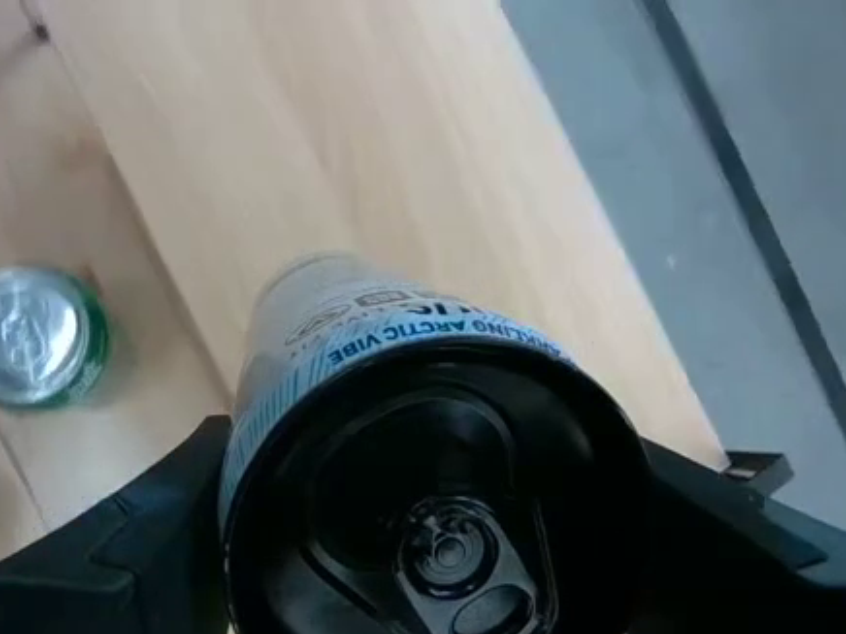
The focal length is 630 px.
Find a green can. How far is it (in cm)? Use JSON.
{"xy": [30, 328], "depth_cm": 26.1}
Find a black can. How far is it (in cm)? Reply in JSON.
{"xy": [435, 477], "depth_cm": 7.6}
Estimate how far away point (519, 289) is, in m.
0.291
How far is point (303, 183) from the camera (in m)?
0.273
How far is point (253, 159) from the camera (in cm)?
26.9
